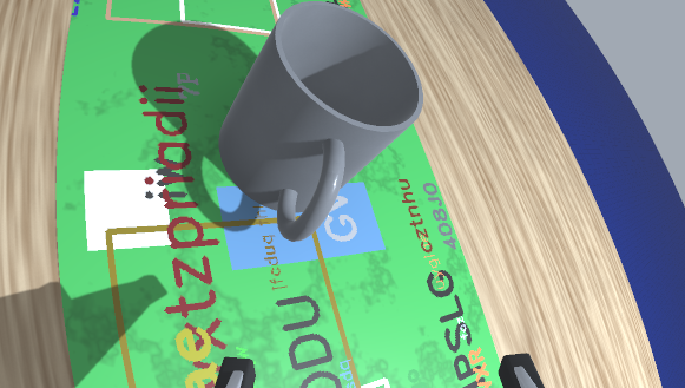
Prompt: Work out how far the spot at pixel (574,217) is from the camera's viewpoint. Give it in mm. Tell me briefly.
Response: About 447 mm from the camera.

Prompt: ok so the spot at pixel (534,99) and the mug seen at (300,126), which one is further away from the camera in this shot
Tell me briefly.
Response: The spot at pixel (534,99), by depth.

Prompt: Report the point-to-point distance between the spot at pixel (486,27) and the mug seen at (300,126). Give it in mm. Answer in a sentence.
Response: I get 481 mm.

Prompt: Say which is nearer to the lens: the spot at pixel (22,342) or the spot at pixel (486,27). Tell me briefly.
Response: The spot at pixel (22,342), by the look of it.

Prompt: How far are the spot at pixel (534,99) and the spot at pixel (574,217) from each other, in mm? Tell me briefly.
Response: Looks like 178 mm.

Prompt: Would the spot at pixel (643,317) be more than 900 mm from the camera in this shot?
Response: Yes

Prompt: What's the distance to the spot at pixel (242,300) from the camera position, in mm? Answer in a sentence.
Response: I'd estimate 217 mm.

